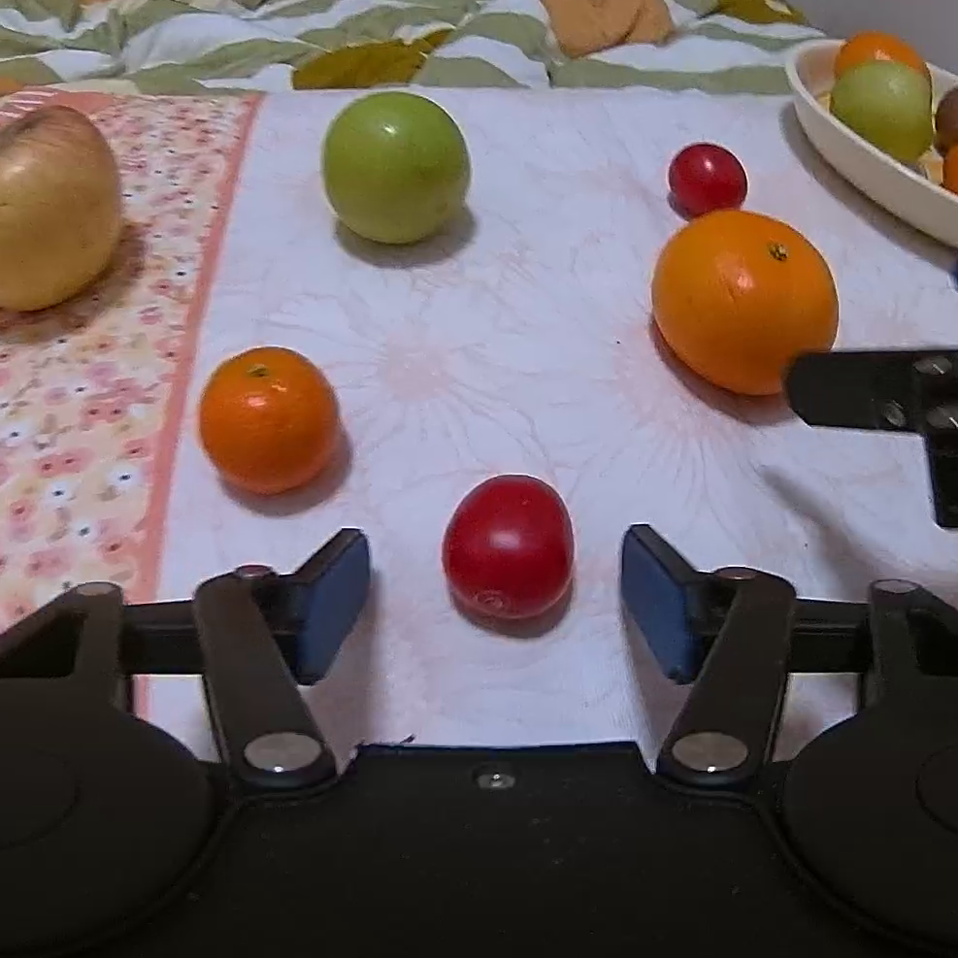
If the small glossy red fruit at (510, 533) and the green apple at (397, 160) were both measured, the longer would be the green apple.
The small glossy red fruit at (510, 533) reaches the green apple at (397, 160) after moving, by the camera's directions, 0.04 m to the left, 0.10 m up and 0.07 m forward.
